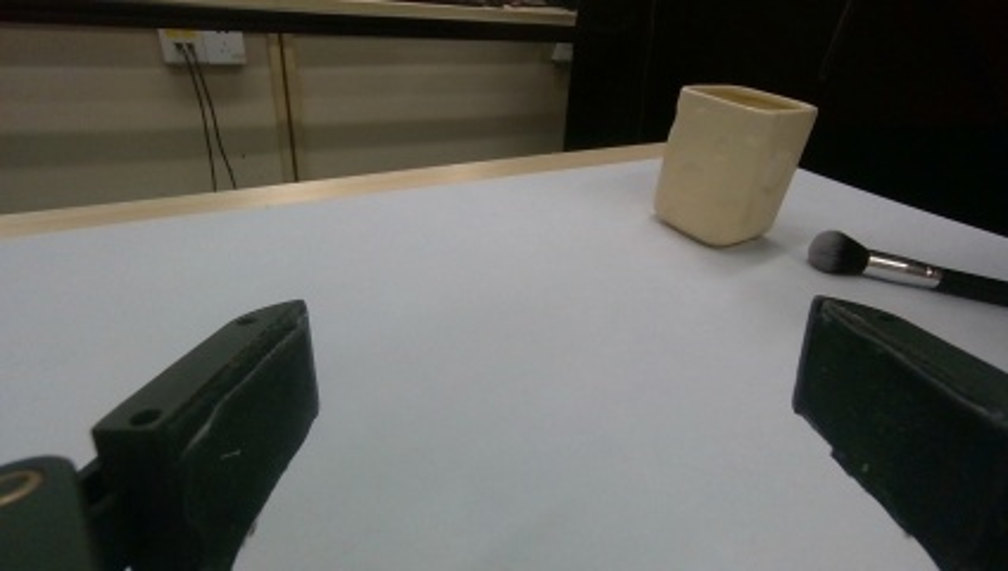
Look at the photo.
Input: A box must be placed so both the cup at (733, 162) and the powder brush at (911, 272) are to its right in the image. Which one should it sit just beside, the powder brush at (911, 272) or the cup at (733, 162)?
Output: the cup
Input: Which way would a fan aimed from the cup at (733, 162) at the powder brush at (911, 272) push the air, left or right as seen by the camera?
Output: right
